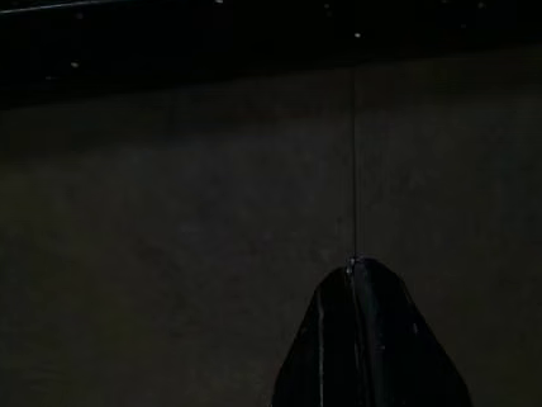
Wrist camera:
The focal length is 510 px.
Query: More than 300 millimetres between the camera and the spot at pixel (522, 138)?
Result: yes
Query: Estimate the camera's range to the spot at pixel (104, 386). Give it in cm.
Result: 52.6 centimetres
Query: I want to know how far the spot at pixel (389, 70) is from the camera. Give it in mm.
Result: 354 millimetres
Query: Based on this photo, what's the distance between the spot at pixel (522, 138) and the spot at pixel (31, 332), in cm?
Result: 45.3 centimetres
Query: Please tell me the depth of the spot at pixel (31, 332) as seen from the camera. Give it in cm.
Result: 47.0 centimetres
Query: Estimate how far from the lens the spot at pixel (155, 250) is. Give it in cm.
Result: 42.8 centimetres
